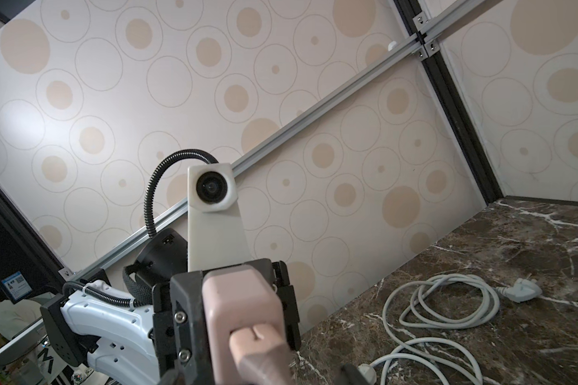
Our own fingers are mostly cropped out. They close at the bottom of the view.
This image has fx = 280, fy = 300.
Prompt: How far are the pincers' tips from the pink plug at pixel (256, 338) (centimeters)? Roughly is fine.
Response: 2 cm.

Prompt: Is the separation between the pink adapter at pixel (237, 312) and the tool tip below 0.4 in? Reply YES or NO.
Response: NO.

